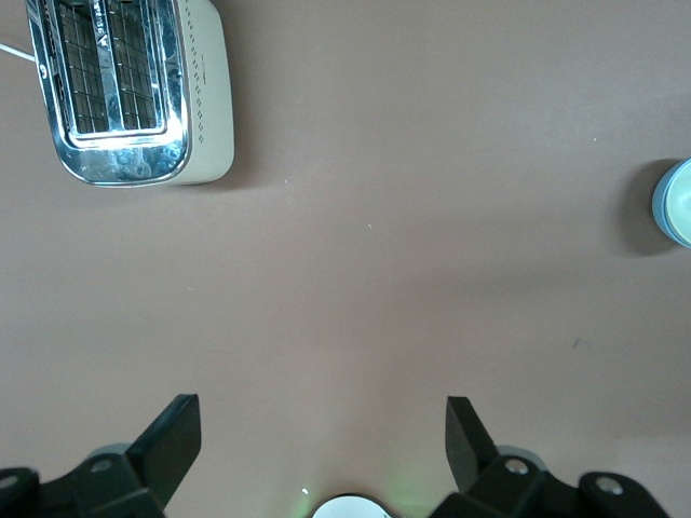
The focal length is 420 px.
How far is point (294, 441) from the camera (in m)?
0.699
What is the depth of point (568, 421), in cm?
67.3
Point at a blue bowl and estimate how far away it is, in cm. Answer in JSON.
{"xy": [658, 206], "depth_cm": 56.7}
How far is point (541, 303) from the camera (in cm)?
63.6
